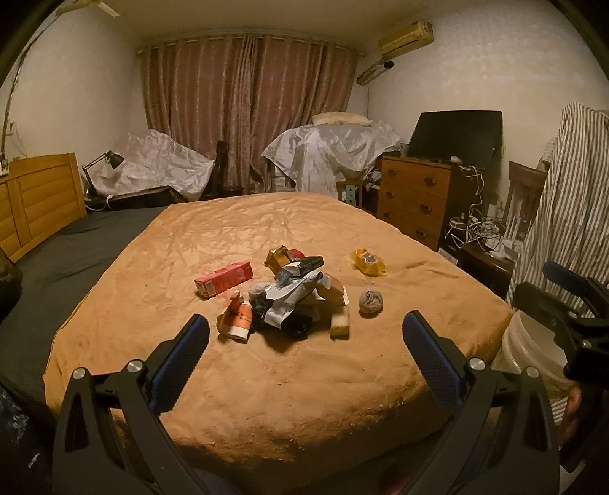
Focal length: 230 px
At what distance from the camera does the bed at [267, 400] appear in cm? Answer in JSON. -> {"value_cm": 26.6}
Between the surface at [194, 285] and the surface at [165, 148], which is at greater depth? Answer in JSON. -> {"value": "surface at [165, 148]"}
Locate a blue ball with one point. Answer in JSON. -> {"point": null}
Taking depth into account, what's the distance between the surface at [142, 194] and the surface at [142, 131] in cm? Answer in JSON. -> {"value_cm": 129.1}
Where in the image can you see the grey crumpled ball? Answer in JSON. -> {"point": [370, 301]}
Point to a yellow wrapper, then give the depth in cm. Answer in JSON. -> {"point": [368, 262], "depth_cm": 55.7}
